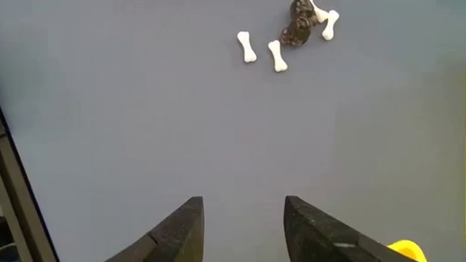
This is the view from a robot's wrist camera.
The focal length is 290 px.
Question: Up-down offset from the TCP line to the small white bone near column 280, row 67, per the wrist camera? Give it in millimetres. No need to be exact. Answer in a sentence.
Answer: The up/down offset of the small white bone near column 280, row 67 from the tool axis, in the gripper's own frame, is 45 mm up.

Question: do i go right to grab the small white bone near column 280, row 67? (yes/no)
Answer: Yes

Question: Forward gap along the gripper's axis between gripper tips and the small white bone near column 280, row 67? Give it in millimetres. No need to be exact. Answer in a sentence.
Answer: The axial distance from the jaws to the small white bone near column 280, row 67 is 144 mm.

